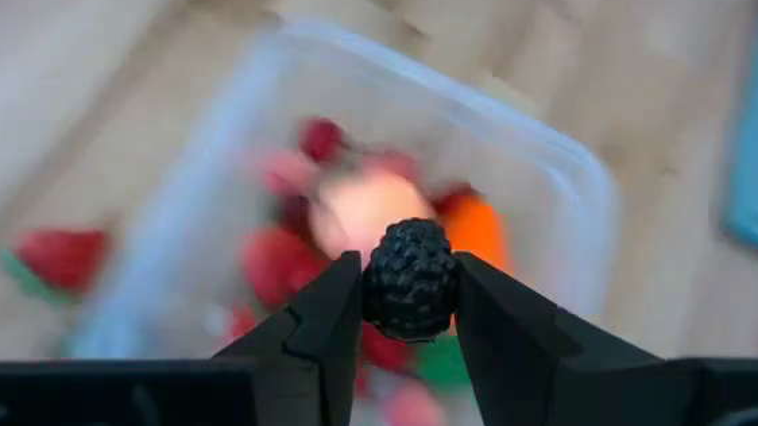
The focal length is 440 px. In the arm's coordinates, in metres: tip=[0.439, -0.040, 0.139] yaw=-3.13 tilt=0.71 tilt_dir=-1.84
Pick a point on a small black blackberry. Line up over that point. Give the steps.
Small black blackberry: at (409, 278)
Spot straight below the gripper: (406, 271)
Gap right in the image: about -0.004 m
Gap up in the image: about -0.003 m
Image right, in the arm's axes = (cos(yaw), sin(yaw)) = (cos(-3.13), sin(-3.13)) = (-1.000, -0.012)
Image up, in the arm's axes = (-sin(yaw), cos(yaw)) = (0.012, -1.000)
Move = gap right * image right + gap up * image up = -0.004 * (-1.000, -0.012) + (-0.003) * (0.012, -1.000) = (0.004, 0.003) m
Goal = tip + move = (0.439, -0.040) + (0.004, 0.003) = (0.443, -0.037) m
Distance to move = sqrt(0.004^2 + 0.003^2) = 0.005 m
Lined up before moving (within 0.02 m)? 0.005 < 0.02, so yes
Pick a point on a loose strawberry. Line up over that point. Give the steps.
Loose strawberry: at (61, 256)
Spot straight below the gripper: (406, 271)
Gap right in the image: about -0.125 m
Gap up in the image: about 0.018 m
Image right, in the arm's axes = (cos(yaw), sin(yaw)) = (cos(-3.13), sin(-3.13)) = (-1.000, -0.012)
Image up, in the arm's axes = (-sin(yaw), cos(yaw)) = (0.012, -1.000)
Move = gap right * image right + gap up * image up = -0.125 * (-1.000, -0.012) + 0.018 * (0.012, -1.000) = (0.125, -0.016) m
Goal = tip + move = (0.439, -0.040) + (0.125, -0.016) = (0.564, -0.056) m
Distance to move = sqrt(0.125^2 + (-0.016)^2) = 0.126 m
Lined up before moving (within 0.02 m)? 0.126 >= 0.02, so no
